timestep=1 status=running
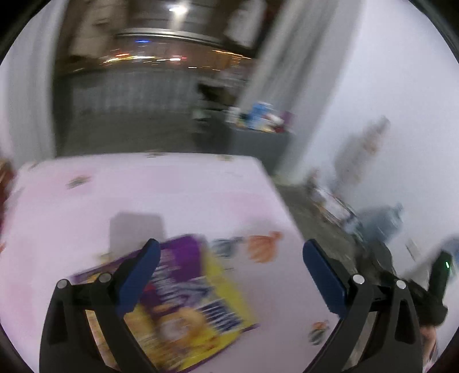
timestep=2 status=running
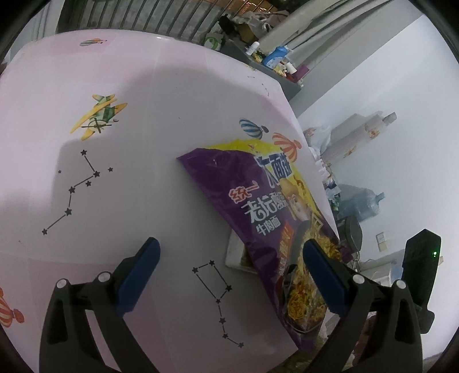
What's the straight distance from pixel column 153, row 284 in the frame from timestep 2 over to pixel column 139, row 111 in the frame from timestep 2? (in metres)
0.16 m.
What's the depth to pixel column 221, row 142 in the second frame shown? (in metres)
0.20 m.
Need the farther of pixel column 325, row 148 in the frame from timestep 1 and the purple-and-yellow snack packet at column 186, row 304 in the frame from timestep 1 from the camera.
Pixel column 325, row 148 in the frame from timestep 1.
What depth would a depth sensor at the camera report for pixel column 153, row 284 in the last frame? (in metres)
0.10 m.
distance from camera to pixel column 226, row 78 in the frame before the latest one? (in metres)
1.35 m.
